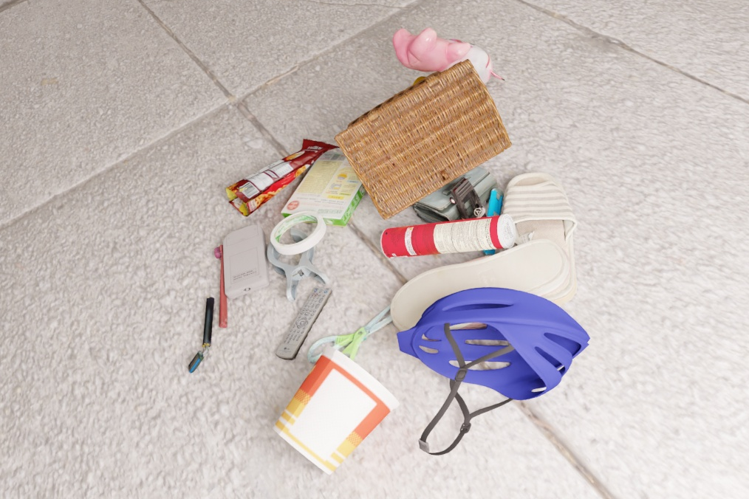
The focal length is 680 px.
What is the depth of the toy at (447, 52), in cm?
134.2
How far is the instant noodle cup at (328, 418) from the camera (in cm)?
87.4
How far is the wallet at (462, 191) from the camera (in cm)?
115.4
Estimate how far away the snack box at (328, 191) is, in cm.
125.3
